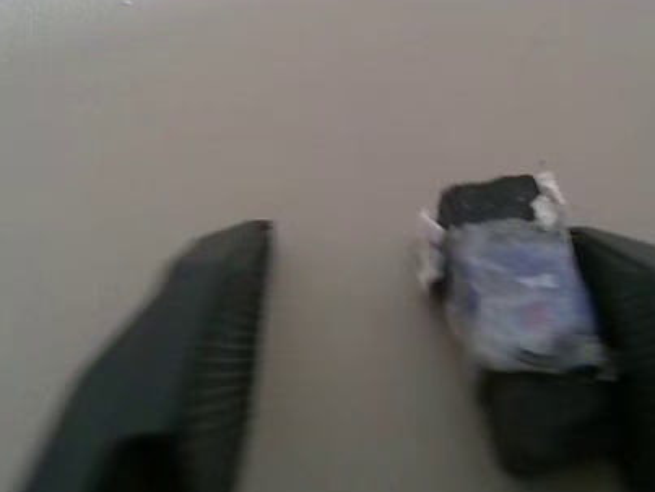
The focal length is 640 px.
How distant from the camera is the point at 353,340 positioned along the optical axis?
0.314 ft

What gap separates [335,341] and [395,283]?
0.013 m

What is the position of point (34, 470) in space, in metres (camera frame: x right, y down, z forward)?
(-0.029, 0.023, 0.068)

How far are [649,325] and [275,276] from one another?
2.17 inches

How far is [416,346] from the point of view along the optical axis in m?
0.093

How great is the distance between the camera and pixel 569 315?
0.080 metres

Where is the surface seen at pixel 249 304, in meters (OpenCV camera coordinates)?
(-0.010, 0.008, 0.089)

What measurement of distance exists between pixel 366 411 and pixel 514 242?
31 millimetres

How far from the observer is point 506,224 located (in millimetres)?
89

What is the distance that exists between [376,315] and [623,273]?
3.6cm

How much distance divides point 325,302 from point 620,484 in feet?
0.155

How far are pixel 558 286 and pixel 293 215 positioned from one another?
0.045m

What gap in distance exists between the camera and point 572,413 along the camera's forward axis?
0.252 ft

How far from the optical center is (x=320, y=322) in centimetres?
9.8

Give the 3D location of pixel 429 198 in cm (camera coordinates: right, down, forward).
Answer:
(1.7, -0.8, 10.5)

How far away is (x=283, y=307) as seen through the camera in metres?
0.100

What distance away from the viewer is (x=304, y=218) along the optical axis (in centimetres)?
10.8

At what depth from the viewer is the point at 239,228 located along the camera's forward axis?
0.103 m
